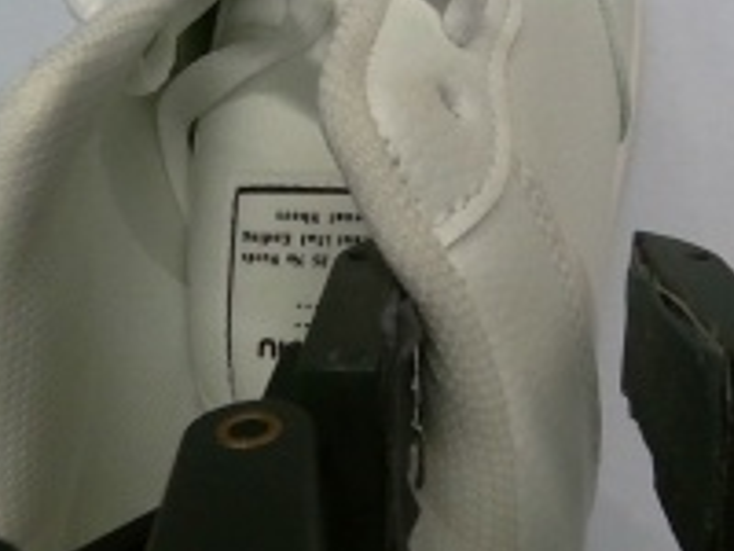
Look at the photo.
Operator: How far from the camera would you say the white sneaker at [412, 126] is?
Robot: It's 9.2 cm away.
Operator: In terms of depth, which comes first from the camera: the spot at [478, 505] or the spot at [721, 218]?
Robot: The spot at [478, 505] is nearer.
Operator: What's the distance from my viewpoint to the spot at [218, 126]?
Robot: That's 13.3 cm.
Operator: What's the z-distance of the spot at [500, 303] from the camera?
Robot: 8.9 cm.
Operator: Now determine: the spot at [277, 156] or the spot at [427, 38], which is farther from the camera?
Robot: The spot at [277, 156] is further away.
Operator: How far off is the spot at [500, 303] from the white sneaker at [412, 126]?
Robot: ~2.3 cm
